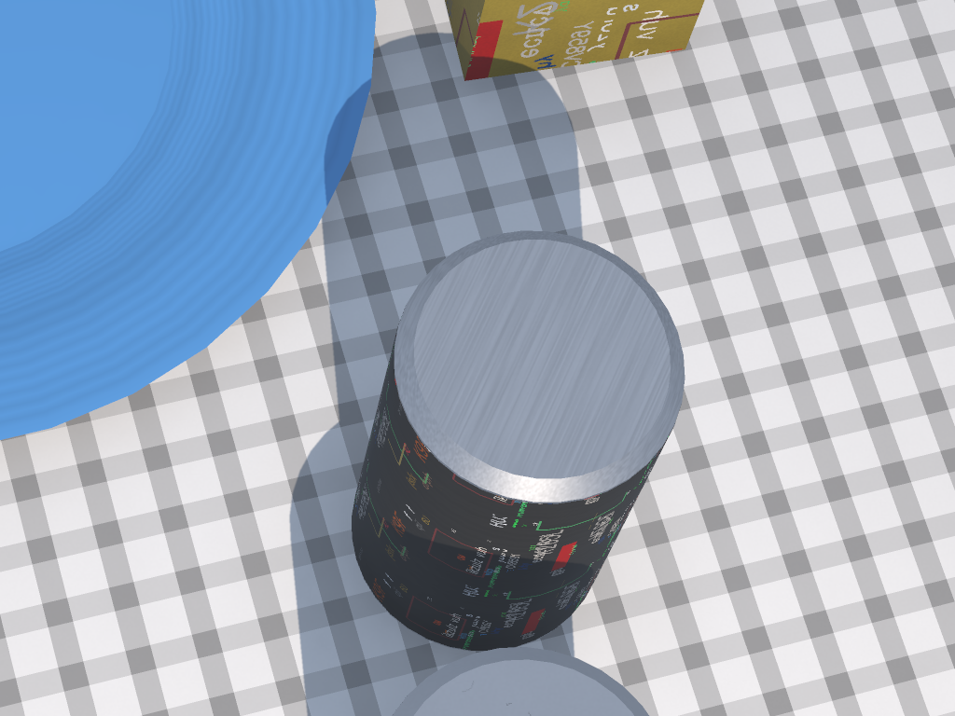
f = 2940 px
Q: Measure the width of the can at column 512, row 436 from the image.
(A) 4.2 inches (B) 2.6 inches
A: B
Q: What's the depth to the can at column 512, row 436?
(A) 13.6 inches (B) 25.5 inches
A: B
